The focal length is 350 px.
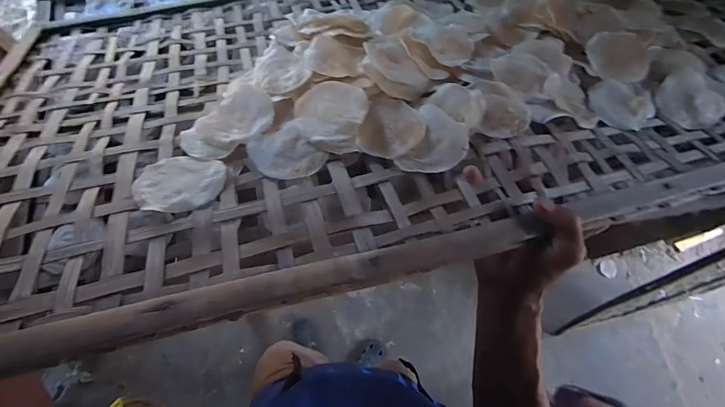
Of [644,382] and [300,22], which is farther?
[644,382]

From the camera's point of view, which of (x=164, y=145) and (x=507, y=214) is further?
(x=164, y=145)

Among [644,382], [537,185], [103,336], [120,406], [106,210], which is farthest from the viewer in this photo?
[644,382]

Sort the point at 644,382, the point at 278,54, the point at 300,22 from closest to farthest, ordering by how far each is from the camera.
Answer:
the point at 278,54 < the point at 300,22 < the point at 644,382

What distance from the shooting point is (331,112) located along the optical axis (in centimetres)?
35.6

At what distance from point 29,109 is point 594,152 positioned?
2.103 ft

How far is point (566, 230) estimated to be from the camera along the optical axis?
0.992 ft

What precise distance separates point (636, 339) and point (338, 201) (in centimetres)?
156.7

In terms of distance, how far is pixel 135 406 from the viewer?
118.3 centimetres

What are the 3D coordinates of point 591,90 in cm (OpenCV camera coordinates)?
(28.4, -14.0, 44.0)

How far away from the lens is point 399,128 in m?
0.358

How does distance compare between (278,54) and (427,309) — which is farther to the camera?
(427,309)

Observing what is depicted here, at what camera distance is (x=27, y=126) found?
0.383 metres

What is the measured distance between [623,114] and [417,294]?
1.066 metres

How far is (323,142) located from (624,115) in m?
0.359

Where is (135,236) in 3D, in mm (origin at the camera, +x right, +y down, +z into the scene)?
(-182, 27, 284)

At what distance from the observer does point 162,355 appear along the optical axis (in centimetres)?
126.4

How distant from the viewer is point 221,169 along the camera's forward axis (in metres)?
0.331

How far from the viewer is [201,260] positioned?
0.276 metres

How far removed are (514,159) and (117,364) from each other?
4.863ft

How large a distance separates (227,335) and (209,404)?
23.0cm

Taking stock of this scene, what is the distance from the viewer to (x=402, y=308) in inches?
53.87

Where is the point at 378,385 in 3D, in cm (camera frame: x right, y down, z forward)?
(2.1, 22.8, 44.4)
